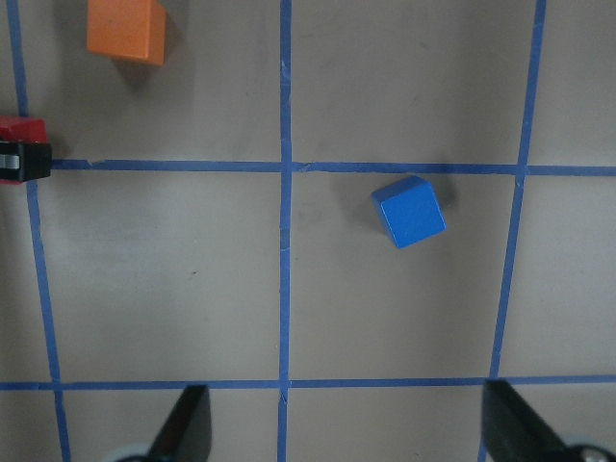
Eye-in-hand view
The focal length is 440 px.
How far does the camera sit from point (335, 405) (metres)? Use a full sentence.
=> From the viewpoint of this photo, point (335, 405) is 0.506 metres away.
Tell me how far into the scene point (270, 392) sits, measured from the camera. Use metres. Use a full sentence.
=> The estimated depth of point (270, 392) from the camera is 0.497 metres.
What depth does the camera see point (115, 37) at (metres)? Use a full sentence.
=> The distance from the camera to point (115, 37) comes out to 0.358 metres.
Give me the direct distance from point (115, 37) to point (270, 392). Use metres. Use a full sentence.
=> From point (115, 37) to point (270, 392) it is 0.382 metres.
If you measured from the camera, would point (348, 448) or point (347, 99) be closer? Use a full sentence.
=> Checking point (348, 448) against point (347, 99), the one with less depth is point (347, 99).
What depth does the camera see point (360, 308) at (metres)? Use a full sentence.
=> The camera sees point (360, 308) at a depth of 0.479 metres.
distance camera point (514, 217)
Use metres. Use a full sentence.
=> Relative to the camera, point (514, 217) sits at a depth of 0.464 metres.
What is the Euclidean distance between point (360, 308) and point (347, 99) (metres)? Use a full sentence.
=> As the crow flies, point (360, 308) to point (347, 99) is 0.217 metres.
